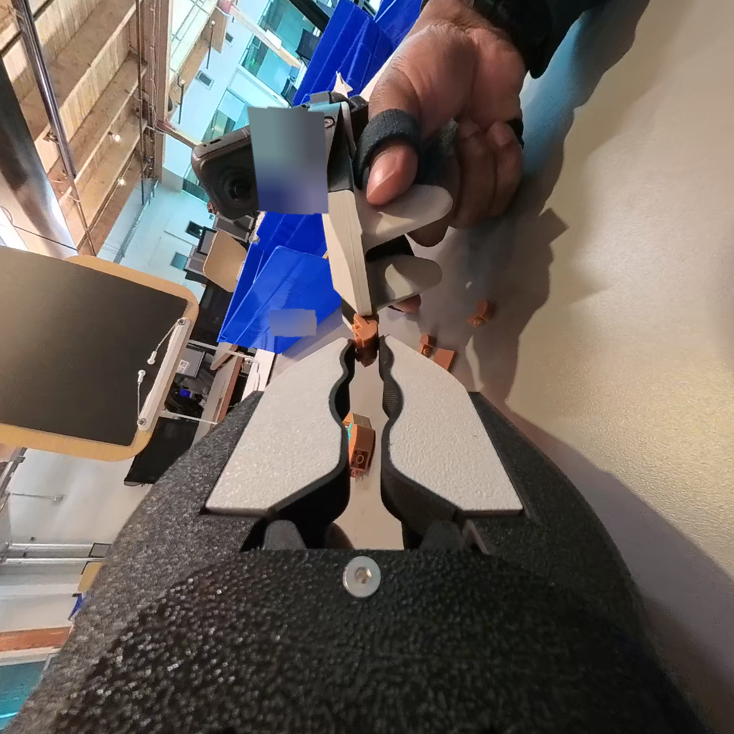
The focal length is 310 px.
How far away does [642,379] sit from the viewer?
116 mm

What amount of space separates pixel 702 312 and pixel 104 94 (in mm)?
7281

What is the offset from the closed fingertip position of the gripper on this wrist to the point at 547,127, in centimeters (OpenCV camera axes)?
(11.6, -14.2, 5.4)

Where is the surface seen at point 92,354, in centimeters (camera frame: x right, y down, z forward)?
(-48.0, -2.2, 53.9)

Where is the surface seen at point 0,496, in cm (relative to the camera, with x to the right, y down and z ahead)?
(-510.5, 180.8, 429.0)

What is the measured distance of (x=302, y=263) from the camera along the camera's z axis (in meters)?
0.303

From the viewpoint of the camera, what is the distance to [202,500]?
0.064 meters

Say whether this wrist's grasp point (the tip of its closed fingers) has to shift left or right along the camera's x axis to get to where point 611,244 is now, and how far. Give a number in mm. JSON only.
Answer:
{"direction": "right", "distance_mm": 113}

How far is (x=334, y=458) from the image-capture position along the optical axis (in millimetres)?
73

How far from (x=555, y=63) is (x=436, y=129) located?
0.127m

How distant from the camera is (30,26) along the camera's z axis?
2.791 m

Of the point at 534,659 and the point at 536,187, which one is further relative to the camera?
the point at 536,187

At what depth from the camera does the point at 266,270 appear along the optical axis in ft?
1.043

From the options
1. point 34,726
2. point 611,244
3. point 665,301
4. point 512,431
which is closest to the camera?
point 34,726

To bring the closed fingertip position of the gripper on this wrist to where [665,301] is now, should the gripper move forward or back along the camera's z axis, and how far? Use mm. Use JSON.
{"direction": "back", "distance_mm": 25}

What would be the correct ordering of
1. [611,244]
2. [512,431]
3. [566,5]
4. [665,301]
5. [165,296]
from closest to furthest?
1. [512,431]
2. [665,301]
3. [611,244]
4. [566,5]
5. [165,296]

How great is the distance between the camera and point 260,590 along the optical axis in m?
0.047

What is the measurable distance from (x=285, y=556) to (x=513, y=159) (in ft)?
0.692

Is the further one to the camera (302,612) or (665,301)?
(665,301)

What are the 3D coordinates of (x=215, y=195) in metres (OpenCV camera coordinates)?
(-0.100, -0.113, 0.203)

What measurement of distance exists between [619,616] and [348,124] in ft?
0.672

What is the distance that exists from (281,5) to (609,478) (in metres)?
7.404

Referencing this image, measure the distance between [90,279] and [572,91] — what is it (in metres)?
0.724

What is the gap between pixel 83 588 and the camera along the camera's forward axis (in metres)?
4.152

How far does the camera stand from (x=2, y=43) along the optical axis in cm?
283.9

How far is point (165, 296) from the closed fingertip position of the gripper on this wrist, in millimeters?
603

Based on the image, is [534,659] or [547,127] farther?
[547,127]
